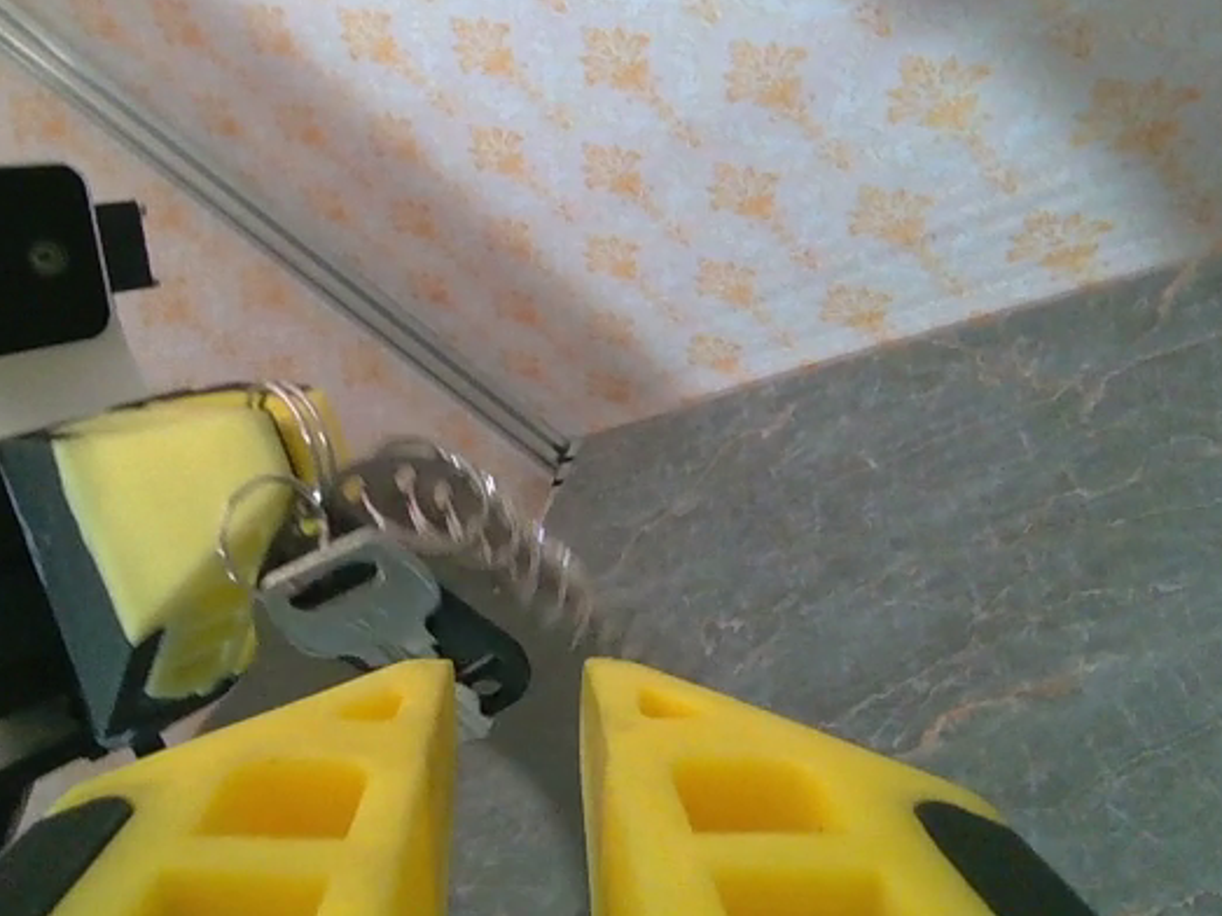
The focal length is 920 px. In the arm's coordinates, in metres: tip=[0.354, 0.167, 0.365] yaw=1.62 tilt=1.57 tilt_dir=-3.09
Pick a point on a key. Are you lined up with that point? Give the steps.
Key: at (346, 601)
Going straight down, the gripper lands: below the picture
Gap right in the picture ≈ -0.035 m
Gap up in the picture ≈ 0.040 m
Picture right, in the arm's axes = (cos(yaw), sin(yaw)) = (cos(1.62), sin(1.62)) = (-0.049, 0.999)
Picture up, in the arm's axes = (-sin(yaw), cos(yaw)) = (-0.999, -0.049)
Move = gap right · picture right + gap up · picture up = -0.035 · (-0.049, 0.999) + 0.040 · (-0.999, -0.049) = (-0.038, -0.037) m
Target = tip + move = (0.354, 0.167) + (-0.038, -0.037) = (0.316, 0.130) m
Distance to move = √((-0.038)² + (-0.037)²) = 0.053 m
Lined up (within 0.02 m)? 0.053 ≥ 0.02, so no
